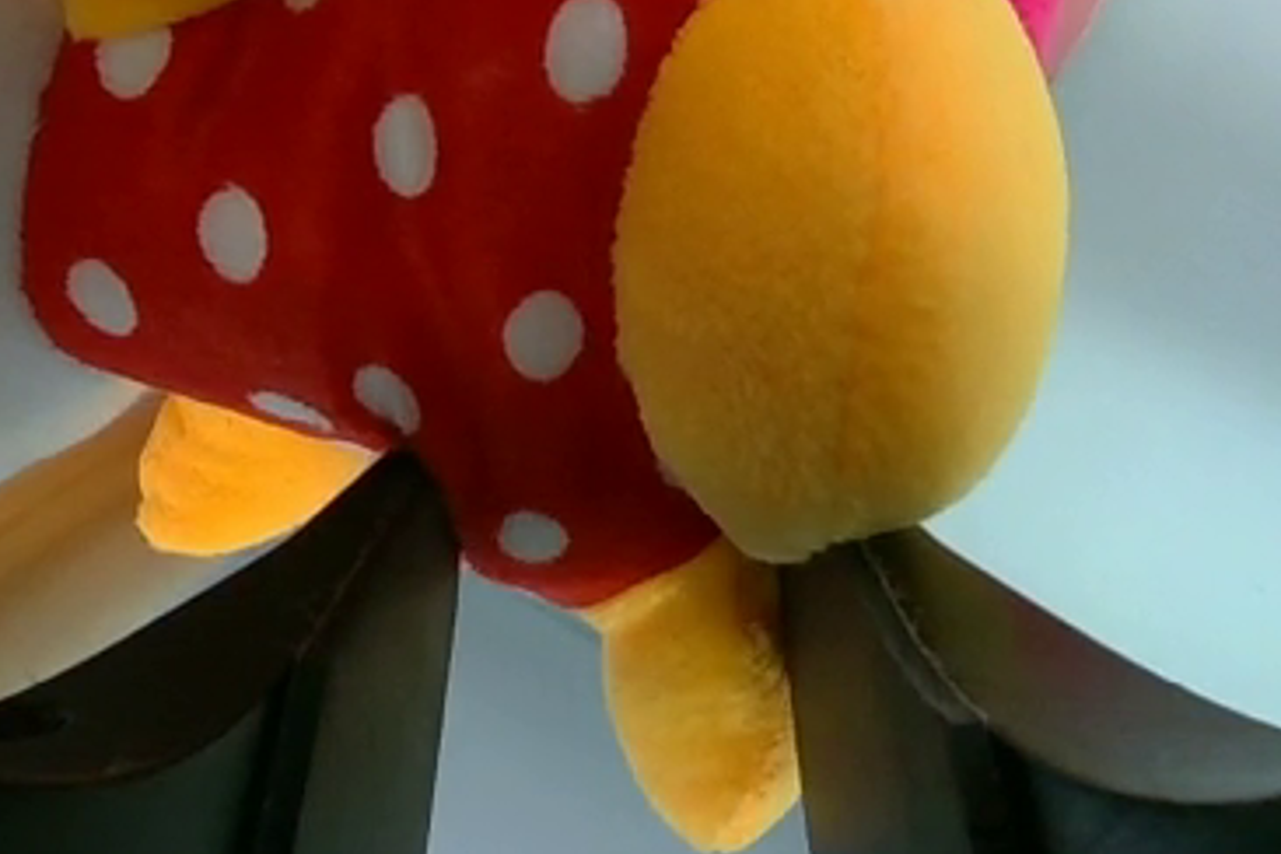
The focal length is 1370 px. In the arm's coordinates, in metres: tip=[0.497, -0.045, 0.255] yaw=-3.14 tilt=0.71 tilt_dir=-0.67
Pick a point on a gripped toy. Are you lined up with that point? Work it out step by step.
Gripped toy: pixel (484, 208)
Where the gripper would land if lowered vertically: (1169, 19)
Gap right in the picture ≈ 0.004 m
Gap up in the picture ≈ 0.040 m (measured in the arm's xy plane; from this camera angle, the point appears below the landing spot)
Picture right, in the arm's axes = (cos(yaw), sin(yaw)) = (cos(-3.14), sin(-3.14)) = (-1.000, -0.002)
Picture up, in the arm's axes = (-sin(yaw), cos(yaw)) = (0.002, -1.000)
Move = gap right · picture right + gap up · picture up = 0.004 · (-1.000, -0.002) + 0.040 · (0.002, -1.000) = (-0.004, -0.040) m
Goal = tip + move = (0.497, -0.045) + (-0.004, -0.040) = (0.493, -0.085) m
Length of the move = √((-0.004)² + (-0.040)²) = 0.040 m
Lined up (within 0.02 m)? 0.040 ≥ 0.02, so no
